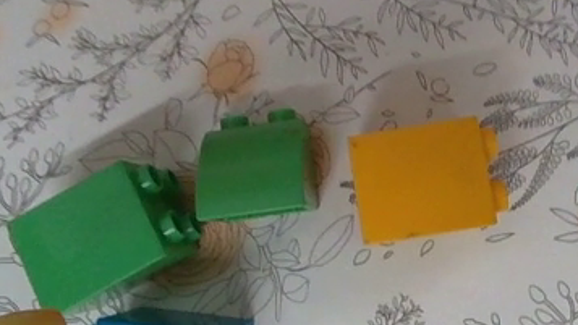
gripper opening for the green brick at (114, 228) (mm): 32
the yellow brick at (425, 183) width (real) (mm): 37
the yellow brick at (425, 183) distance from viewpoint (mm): 180
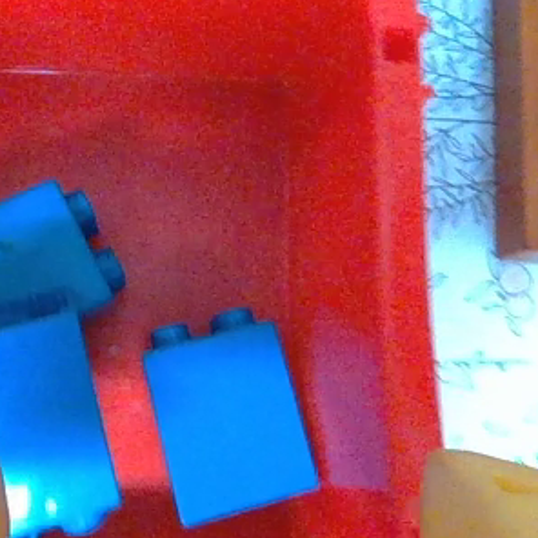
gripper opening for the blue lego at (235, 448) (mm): 31
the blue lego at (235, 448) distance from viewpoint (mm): 158
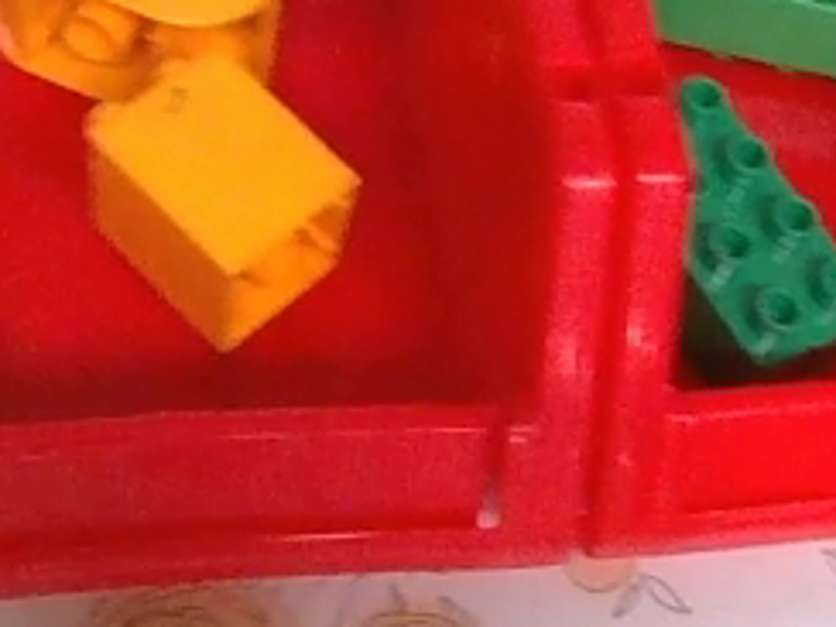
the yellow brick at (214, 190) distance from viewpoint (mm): 238
